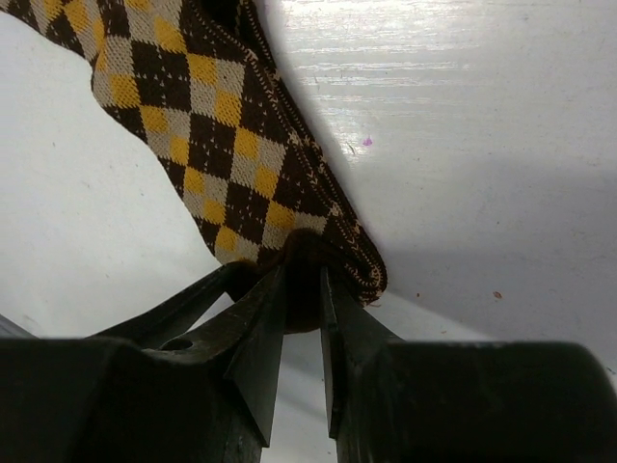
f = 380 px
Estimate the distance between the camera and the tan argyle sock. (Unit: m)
0.138 meters from the camera.
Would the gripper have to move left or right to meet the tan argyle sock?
Left, as far as I can tell.
